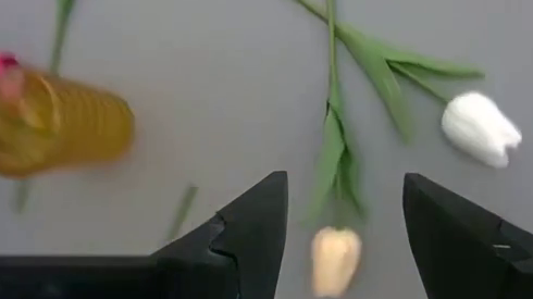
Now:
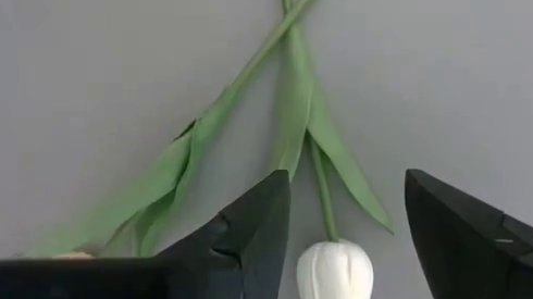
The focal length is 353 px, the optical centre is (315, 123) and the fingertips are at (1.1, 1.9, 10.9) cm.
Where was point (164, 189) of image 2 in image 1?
[340, 148]
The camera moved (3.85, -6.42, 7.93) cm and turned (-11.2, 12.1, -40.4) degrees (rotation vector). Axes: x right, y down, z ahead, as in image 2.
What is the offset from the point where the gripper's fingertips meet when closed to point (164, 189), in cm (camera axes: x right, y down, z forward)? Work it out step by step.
Match in image 1: (340, 148)
Lens distortion: small
Corrected for the turn = (340, 148) rotated by (11.2, -12.1, 40.4) degrees = (272, 69)
Disparity in y = 69 - 189 = -120 px
Pixels from centre = 69 - 123 = -54 px
Depth = (focal length * move down - pixels from centre * move ahead) / disparity = (353 * (-6.42) - (-54) * 7.93) / (-120) = (-2266.26 - (-428.22)) / (-120) = -1838.04 / (-120) = 15.3 cm
Right of the camera = (x - centre x) * depth / focal length = (164 - 315) * 15.3 / 353 = -6.5 cm
Down from the camera = (y - centre y) * depth / focal length = (189 - 123) * 15.3 / 353 = 2.9 cm
Offset = (right, down, depth) - fingertips = (-6.5, 2.9, 15.3) - (1.1, 1.9, 10.9) = (-7.6, 1.0, 4.4) cm
Between the fingers? no
